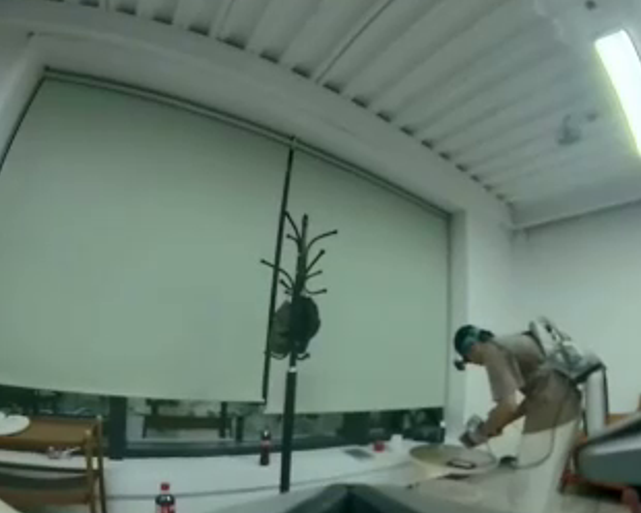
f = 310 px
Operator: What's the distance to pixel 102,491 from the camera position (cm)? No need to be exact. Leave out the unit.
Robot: 86
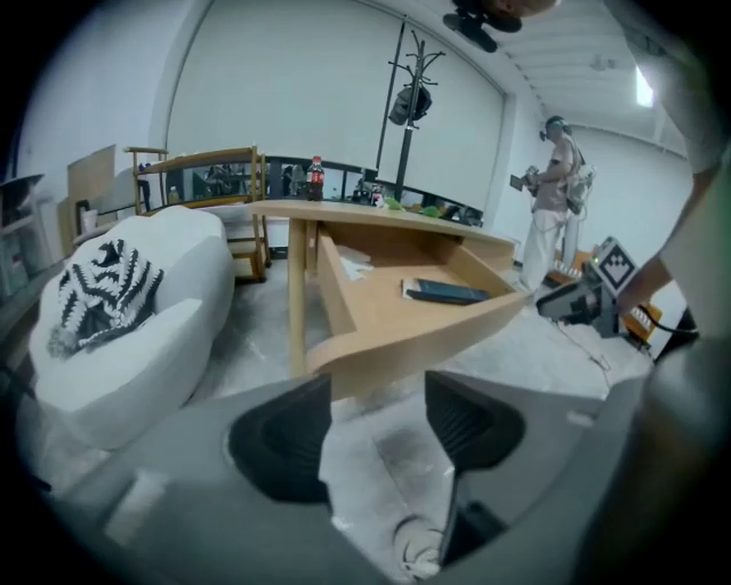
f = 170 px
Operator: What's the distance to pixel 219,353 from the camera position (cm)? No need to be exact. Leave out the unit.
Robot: 42
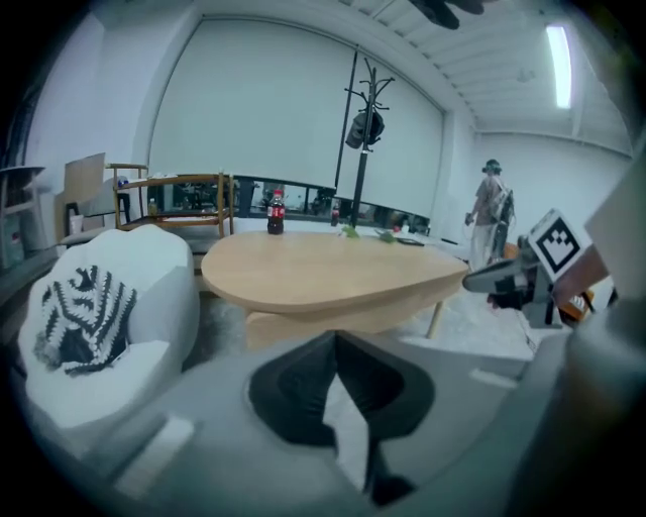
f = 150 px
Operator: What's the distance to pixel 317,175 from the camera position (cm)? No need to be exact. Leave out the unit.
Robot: 124
